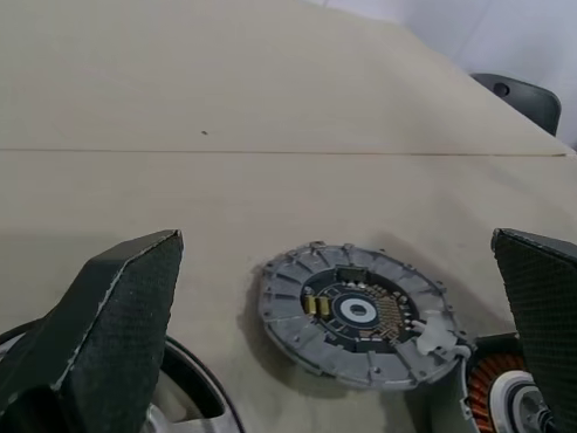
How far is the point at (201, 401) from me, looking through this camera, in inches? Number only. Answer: 6.1
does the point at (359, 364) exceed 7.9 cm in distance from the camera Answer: Yes.
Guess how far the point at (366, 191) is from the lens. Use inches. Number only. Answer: 12.2
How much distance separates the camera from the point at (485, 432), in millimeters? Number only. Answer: 166
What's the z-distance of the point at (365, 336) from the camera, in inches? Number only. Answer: 7.5
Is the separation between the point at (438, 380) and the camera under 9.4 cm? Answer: No.
